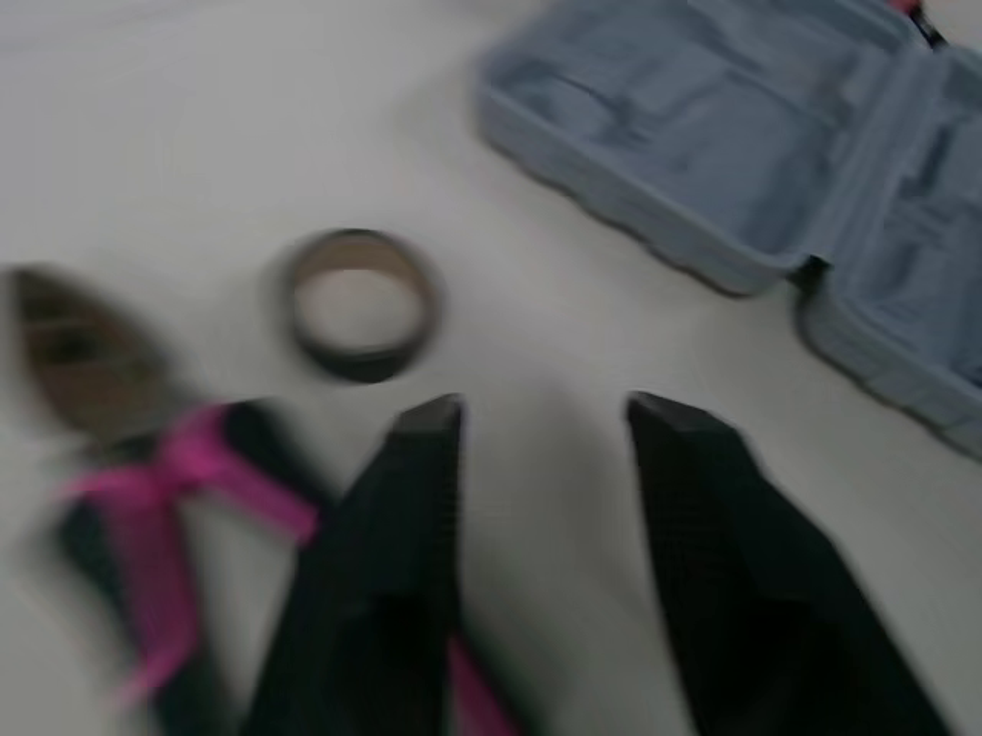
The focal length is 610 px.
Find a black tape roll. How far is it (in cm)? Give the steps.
Pixel: (335, 252)
Edges: (287, 305), (439, 305)
Span in pixels = 439 − 287 = 152 px
Physical span ≈ 3.9 cm
Depth = focal length × physical span / span in pixels = 610 × 3.9 / 152 = 15.7 cm
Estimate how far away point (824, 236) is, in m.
0.19
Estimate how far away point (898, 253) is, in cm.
20.4
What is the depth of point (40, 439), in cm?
12.4
